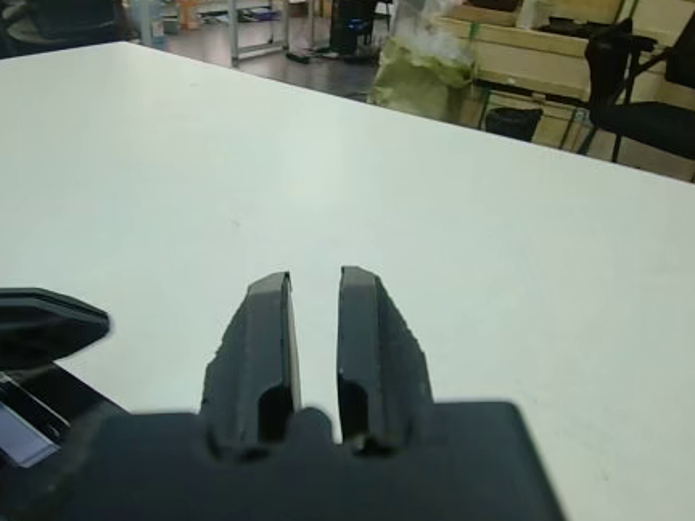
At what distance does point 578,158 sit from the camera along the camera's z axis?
598 millimetres

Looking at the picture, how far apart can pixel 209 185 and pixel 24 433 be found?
29.2 cm

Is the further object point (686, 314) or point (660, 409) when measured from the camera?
point (686, 314)

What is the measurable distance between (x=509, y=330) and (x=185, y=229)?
242 millimetres

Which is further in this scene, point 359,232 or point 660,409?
point 359,232

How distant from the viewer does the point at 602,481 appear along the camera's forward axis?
0.208m

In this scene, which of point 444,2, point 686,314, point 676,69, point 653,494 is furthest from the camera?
point 444,2

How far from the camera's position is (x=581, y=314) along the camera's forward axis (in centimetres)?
31.7

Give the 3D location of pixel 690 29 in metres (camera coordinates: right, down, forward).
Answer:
(1.303, -0.873, 1.936)

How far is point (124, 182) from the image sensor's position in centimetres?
42.3

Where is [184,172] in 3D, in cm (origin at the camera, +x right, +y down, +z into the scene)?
(-15.5, -8.3, 45.4)

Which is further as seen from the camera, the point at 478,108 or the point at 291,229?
the point at 478,108

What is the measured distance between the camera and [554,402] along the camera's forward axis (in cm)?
24.6

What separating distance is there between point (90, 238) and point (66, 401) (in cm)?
17.8

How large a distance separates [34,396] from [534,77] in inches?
99.99

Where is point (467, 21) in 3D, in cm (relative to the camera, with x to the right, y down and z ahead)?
(57.4, -114.6, 244.1)

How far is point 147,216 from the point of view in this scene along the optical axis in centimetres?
37.4

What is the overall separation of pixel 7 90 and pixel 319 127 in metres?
0.425

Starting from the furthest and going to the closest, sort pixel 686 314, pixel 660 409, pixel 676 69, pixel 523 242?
pixel 676 69 > pixel 523 242 > pixel 686 314 > pixel 660 409

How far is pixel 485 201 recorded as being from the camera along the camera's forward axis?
1.506 ft

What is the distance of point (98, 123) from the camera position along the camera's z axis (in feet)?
1.816

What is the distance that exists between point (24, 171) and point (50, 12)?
1758 mm

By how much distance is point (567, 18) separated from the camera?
2.463 meters
